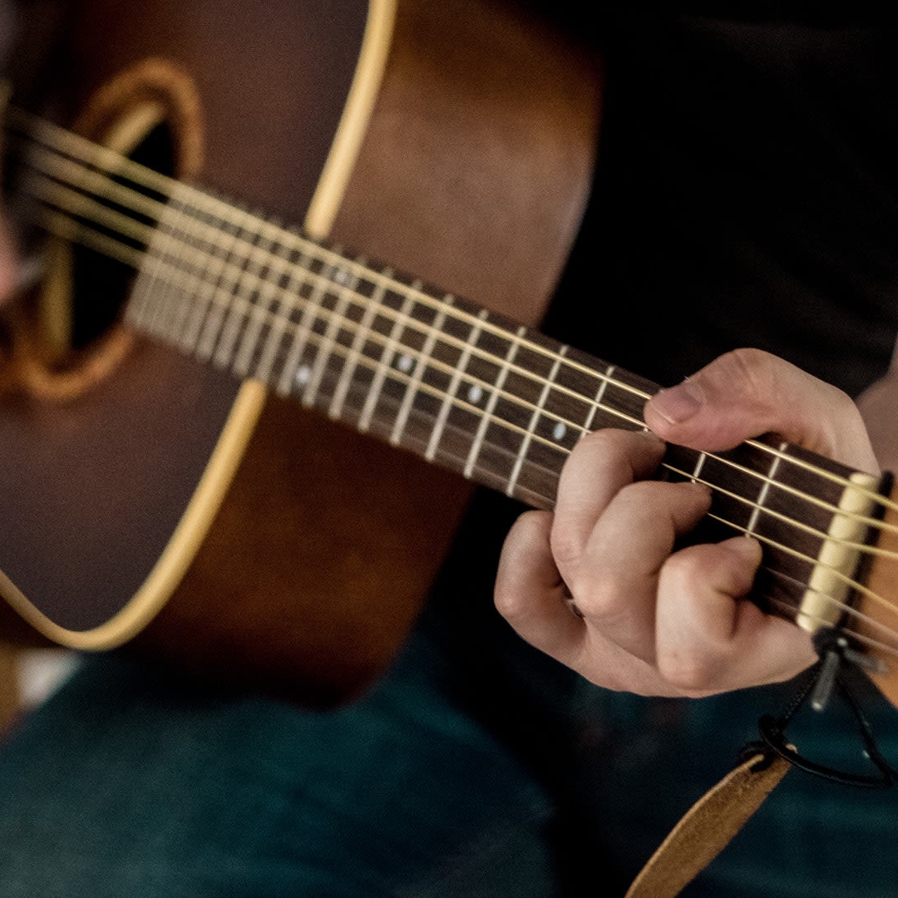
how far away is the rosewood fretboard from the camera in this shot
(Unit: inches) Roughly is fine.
Close to 27 inches.
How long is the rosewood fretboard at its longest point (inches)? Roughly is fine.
Best guess, 17 inches.
